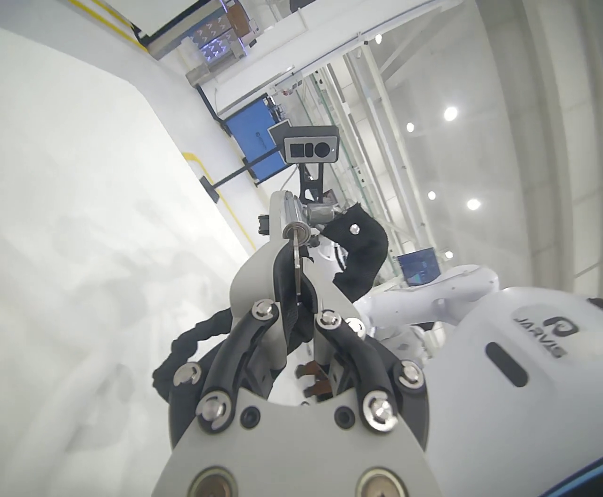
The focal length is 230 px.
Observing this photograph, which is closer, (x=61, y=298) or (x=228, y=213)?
(x=61, y=298)

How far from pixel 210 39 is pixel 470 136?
169.57 inches

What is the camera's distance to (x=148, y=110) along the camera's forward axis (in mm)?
543

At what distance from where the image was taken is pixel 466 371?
1.006 feet

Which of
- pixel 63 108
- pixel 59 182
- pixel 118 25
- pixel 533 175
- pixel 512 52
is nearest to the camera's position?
pixel 59 182

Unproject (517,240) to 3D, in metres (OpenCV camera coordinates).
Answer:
(3.843, -0.290, 3.703)

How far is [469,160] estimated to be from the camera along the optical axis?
3.66m

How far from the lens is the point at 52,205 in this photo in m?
0.24

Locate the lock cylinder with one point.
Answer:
(300, 231)

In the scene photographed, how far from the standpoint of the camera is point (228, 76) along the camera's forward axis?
3680 millimetres

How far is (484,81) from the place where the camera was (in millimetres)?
3002

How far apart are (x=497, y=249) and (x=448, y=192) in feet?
4.53

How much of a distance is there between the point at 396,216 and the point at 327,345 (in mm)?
5832

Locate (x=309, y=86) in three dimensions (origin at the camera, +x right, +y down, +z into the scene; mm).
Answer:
(273, -3460, 4444)

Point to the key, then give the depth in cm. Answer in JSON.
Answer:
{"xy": [297, 267], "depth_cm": 12.5}

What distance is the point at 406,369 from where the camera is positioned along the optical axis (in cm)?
7.2

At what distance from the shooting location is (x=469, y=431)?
0.838ft

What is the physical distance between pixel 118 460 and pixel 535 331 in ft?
1.56

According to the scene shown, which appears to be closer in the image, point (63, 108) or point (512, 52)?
point (63, 108)
